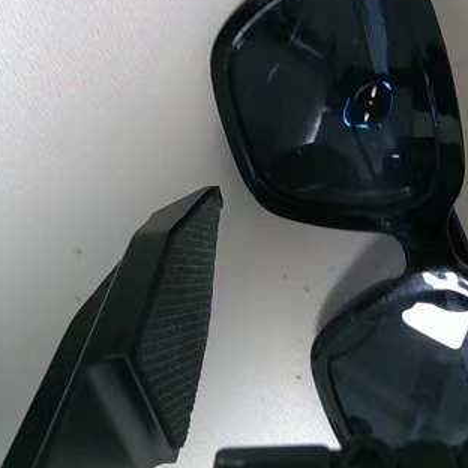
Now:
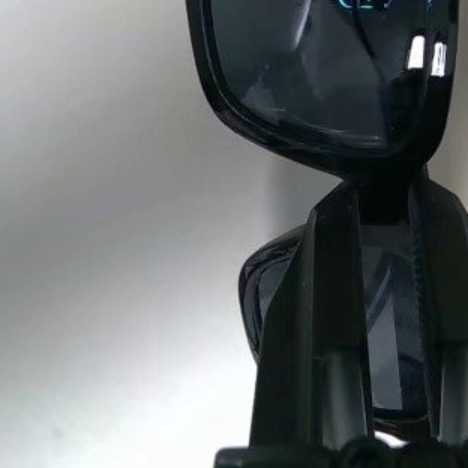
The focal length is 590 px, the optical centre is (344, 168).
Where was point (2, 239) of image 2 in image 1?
hidden
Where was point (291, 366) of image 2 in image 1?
on the gripper
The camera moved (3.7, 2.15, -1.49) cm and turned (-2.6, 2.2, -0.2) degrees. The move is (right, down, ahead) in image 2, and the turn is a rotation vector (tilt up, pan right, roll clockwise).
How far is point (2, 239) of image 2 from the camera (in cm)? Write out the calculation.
Match in image 1: hidden, so can't triangulate
Depth ≈ 16.2 cm
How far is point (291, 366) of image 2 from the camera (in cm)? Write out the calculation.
Match in image 1: it moves with the camera, so can't triangulate
Depth ≈ 8.1 cm
